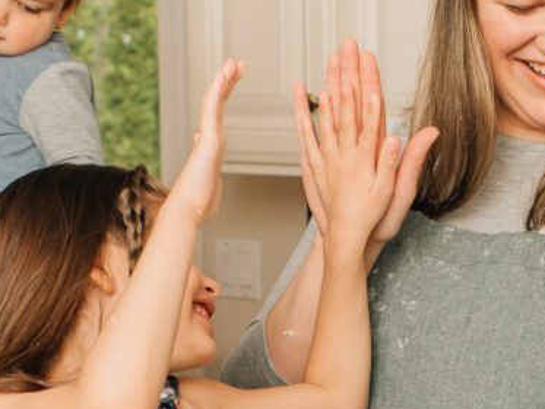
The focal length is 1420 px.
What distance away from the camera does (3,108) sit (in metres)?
1.81

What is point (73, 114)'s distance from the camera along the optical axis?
5.93 feet

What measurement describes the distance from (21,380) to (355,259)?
324 millimetres

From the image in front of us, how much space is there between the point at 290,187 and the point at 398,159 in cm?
143

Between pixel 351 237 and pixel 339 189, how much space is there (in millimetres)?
48

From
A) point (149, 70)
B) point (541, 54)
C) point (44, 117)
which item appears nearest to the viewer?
point (541, 54)

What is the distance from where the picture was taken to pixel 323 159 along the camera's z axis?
53.7 inches

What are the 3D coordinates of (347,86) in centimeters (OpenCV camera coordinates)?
(7, -11, 135)

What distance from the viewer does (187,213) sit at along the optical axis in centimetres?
117

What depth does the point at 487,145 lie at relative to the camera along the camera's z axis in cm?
138

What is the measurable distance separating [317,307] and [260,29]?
3.08 ft

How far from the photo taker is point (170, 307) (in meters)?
1.16

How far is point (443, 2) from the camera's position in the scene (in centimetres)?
139

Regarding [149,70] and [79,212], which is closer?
[79,212]

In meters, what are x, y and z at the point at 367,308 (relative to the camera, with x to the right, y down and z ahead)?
(0.09, 0.10, 1.38)

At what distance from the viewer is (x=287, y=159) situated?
7.42ft

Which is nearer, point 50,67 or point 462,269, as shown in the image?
point 462,269

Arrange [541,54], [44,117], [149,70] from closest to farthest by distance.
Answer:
[541,54]
[44,117]
[149,70]

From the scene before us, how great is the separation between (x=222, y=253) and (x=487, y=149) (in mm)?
1510

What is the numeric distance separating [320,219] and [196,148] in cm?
22

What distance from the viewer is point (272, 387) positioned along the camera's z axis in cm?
146

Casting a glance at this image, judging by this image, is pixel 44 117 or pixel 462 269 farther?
pixel 44 117

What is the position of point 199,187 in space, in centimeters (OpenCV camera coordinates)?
(-6, -1, 118)
